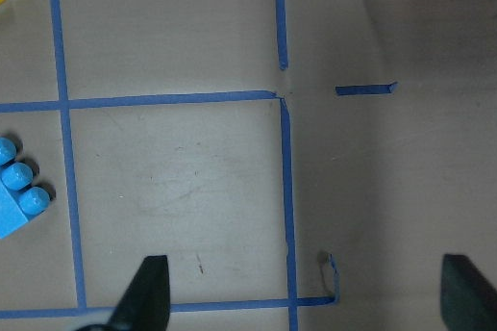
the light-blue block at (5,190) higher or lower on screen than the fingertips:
Higher.
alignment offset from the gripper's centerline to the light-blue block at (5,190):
29.5 cm left, then 6.8 cm down.
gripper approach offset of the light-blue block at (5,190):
29.6 cm.
